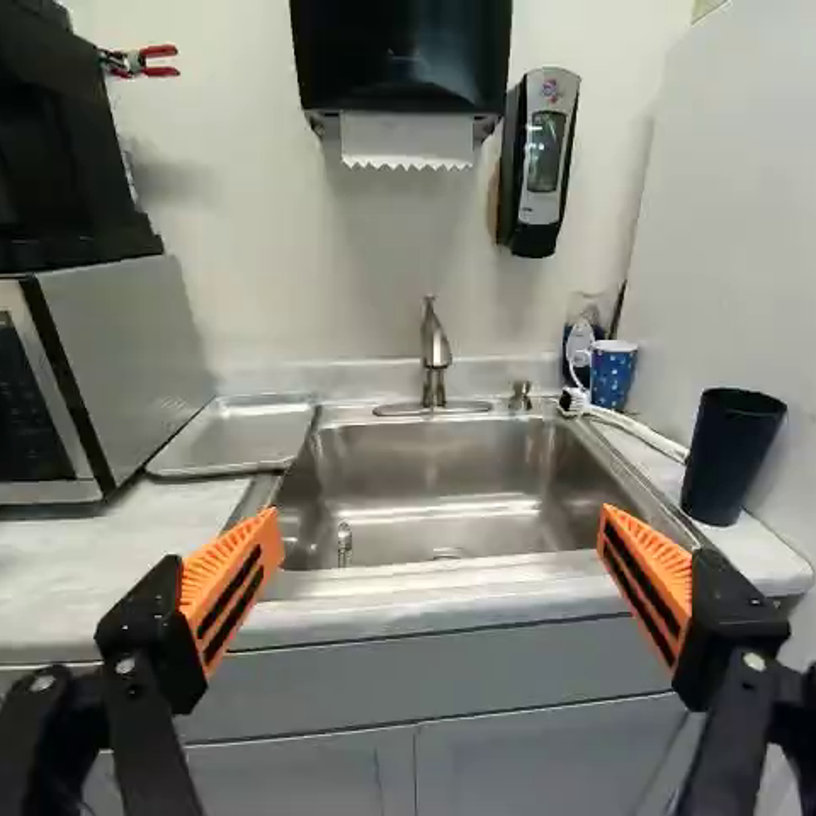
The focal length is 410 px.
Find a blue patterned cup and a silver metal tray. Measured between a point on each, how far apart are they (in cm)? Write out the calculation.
Blue patterned cup: pixel (611, 356), depth ≈ 80.4 cm
Silver metal tray: pixel (243, 434), depth ≈ 79.1 cm
Gap across the image ≈ 73.9 cm
Depth gap = 80.4 - 79.1 = 1.3 cm
Total distance = sqrt(gap across the image^2 + depth gap^2) = sqrt(73.9^2 + 1.3^2) = 73.9 cm
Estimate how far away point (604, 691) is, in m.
0.533
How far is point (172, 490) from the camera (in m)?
0.624
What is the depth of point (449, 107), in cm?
57.9
